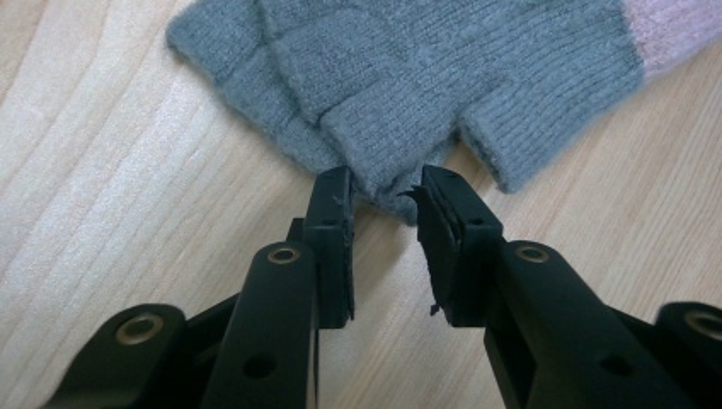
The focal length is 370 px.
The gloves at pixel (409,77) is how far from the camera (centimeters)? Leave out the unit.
11.0
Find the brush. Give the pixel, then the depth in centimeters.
no brush visible
